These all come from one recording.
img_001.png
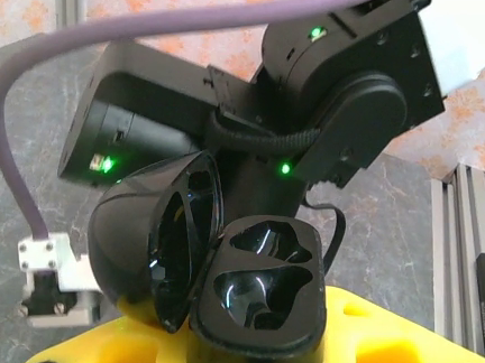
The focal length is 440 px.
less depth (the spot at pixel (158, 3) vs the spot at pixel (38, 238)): The spot at pixel (38, 238).
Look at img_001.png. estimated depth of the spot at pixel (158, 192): 7.1 cm.
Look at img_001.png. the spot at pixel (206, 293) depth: 6.9 cm.
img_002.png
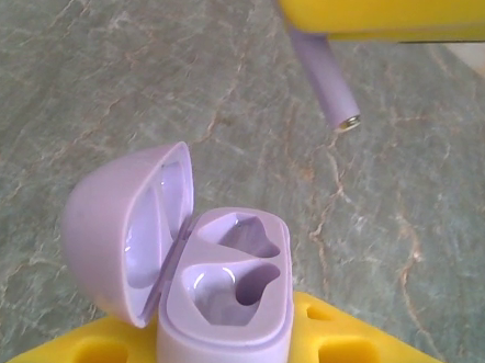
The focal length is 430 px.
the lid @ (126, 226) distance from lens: 5.8 cm.
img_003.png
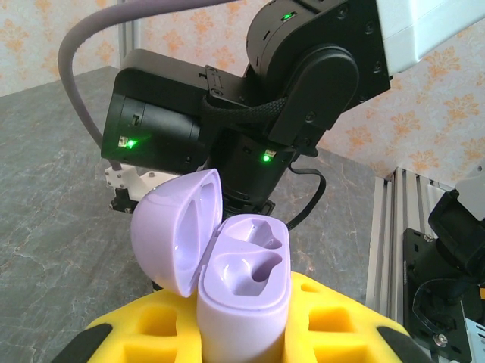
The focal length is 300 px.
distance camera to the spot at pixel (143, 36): 75.9 cm.
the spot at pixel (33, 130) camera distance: 49.7 cm.
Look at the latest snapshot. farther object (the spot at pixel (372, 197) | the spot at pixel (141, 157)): The spot at pixel (372, 197).
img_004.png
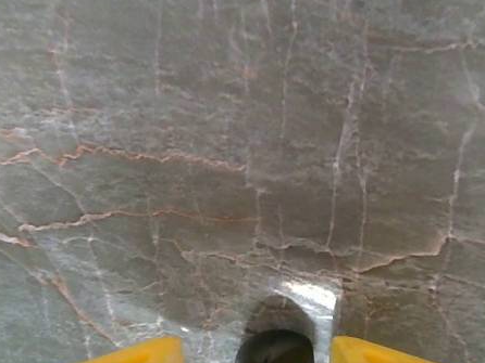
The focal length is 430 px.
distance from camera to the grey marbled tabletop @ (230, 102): 8.2 cm.
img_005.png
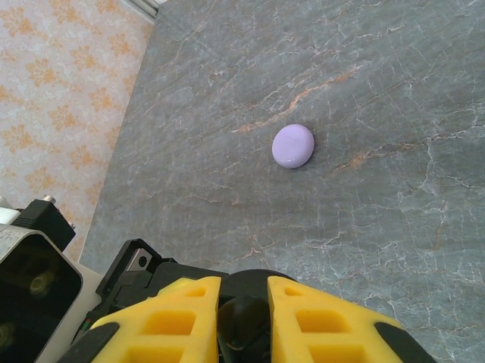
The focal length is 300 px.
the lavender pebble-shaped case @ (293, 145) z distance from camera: 31.8 cm.
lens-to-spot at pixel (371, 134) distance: 28.7 cm.
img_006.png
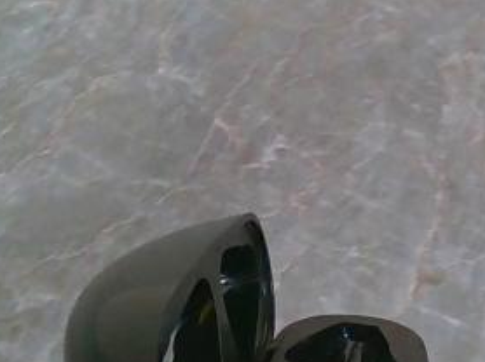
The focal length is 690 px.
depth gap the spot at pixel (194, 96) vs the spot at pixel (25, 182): 6.4 cm.
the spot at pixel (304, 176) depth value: 34.2 cm.
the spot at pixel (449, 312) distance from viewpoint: 30.5 cm.
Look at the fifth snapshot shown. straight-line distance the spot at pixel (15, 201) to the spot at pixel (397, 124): 70.5 cm.
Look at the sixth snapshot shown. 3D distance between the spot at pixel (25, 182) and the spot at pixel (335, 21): 23.8 cm.
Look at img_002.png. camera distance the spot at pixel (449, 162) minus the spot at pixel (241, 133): 9.9 cm.
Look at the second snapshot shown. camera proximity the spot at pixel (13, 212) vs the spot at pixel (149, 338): The spot at pixel (149, 338).
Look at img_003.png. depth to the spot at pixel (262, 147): 19.1 cm.
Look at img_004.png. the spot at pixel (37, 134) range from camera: 9.3 cm.
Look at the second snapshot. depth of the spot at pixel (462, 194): 36.4 cm.
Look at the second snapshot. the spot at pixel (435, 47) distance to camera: 51.0 cm.
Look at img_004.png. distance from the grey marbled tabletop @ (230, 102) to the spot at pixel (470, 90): 4.2 cm.
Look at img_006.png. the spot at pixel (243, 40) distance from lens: 40.8 cm.
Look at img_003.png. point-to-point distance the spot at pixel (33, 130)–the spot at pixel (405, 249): 63.1 cm.
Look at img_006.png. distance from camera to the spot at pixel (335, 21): 45.0 cm.
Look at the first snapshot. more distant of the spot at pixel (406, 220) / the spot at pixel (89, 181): The spot at pixel (406, 220).
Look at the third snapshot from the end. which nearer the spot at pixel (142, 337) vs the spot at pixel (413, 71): The spot at pixel (413, 71).
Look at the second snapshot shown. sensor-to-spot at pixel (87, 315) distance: 18.1 cm.
